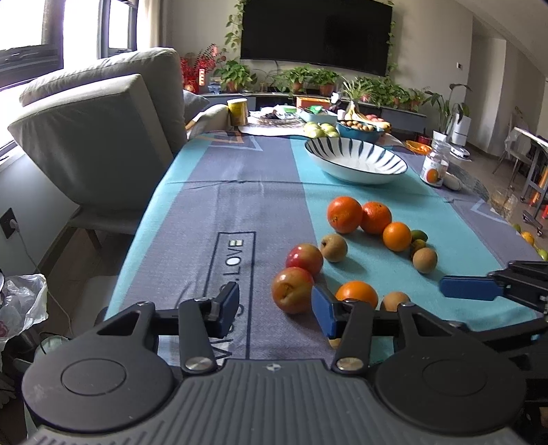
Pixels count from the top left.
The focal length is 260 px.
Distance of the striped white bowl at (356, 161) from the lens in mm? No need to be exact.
465 millimetres
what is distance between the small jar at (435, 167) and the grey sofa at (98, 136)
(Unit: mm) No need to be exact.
765 millimetres
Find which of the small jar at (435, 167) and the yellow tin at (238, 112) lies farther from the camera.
the yellow tin
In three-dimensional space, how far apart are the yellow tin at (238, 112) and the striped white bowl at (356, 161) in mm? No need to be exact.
781 millimetres
